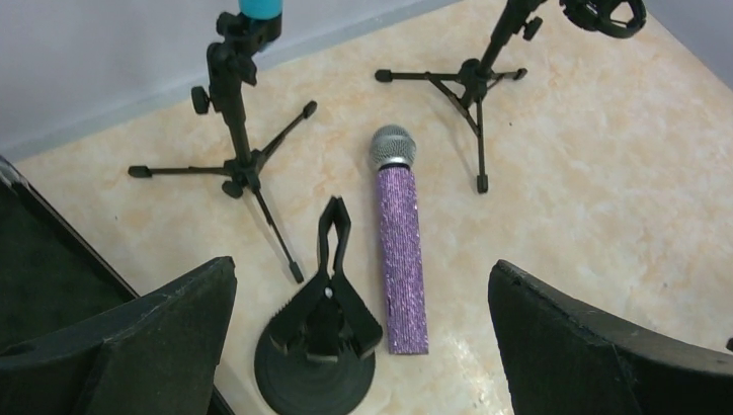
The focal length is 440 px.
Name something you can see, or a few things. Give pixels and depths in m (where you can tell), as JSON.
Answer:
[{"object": "glittery purple mic", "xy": [400, 245], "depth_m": 0.421}, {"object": "round-base clip stand", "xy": [318, 361]}]

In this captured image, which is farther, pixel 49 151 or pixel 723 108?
pixel 723 108

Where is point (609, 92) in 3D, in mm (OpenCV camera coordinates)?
(328, -155, 595)

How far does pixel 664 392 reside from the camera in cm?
6.3

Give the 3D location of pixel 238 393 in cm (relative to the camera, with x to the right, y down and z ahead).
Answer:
(-11.4, 16.5, 38.1)

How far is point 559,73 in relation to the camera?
59.8cm

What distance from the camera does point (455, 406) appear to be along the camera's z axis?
401mm

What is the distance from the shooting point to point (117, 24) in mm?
424

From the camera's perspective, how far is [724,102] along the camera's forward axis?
0.614m

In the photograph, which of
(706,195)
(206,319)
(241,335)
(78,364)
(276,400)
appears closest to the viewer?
(78,364)

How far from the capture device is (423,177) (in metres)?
0.500

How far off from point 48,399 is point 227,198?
1.349 ft

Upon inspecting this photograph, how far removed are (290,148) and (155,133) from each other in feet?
0.491

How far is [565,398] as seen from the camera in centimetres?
9.2

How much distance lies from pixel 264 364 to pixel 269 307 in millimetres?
57

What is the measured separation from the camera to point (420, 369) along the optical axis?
0.411 meters

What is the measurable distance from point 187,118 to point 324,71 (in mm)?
175

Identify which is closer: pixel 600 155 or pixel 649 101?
pixel 600 155
